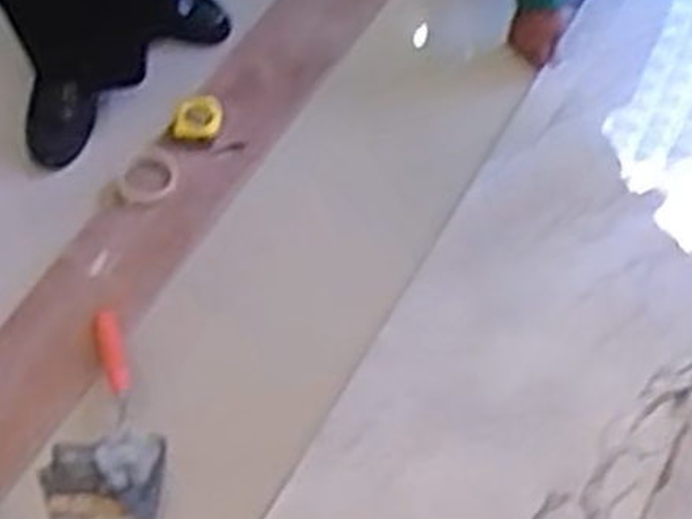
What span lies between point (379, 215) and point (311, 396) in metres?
0.310

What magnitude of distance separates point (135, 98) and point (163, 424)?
1.722ft

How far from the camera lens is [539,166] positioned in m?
1.892

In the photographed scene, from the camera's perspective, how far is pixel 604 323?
176.7 centimetres

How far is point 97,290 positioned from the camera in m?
1.726

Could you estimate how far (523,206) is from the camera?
185.6cm

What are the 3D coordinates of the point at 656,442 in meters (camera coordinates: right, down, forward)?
(0.422, 0.249, 1.651)

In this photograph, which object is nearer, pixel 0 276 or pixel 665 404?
pixel 665 404

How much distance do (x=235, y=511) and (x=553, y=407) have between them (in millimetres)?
458

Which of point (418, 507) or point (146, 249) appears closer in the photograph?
point (418, 507)

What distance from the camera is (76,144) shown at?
6.077 feet

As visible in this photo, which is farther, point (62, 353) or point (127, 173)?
point (127, 173)

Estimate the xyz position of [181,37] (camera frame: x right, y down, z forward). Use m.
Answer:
(-0.264, -0.356, 1.948)

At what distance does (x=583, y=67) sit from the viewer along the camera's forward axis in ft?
6.429

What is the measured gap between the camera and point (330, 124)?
1.890 metres

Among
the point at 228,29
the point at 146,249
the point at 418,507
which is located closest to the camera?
the point at 418,507

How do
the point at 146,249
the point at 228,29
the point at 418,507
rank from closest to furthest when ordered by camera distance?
1. the point at 418,507
2. the point at 146,249
3. the point at 228,29

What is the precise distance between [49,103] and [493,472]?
2.807 ft

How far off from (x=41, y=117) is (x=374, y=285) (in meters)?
0.568

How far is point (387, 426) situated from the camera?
1.646m

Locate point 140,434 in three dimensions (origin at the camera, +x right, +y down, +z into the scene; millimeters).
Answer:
(-276, 234, 1619)

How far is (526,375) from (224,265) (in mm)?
457

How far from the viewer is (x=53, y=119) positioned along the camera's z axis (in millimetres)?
1834
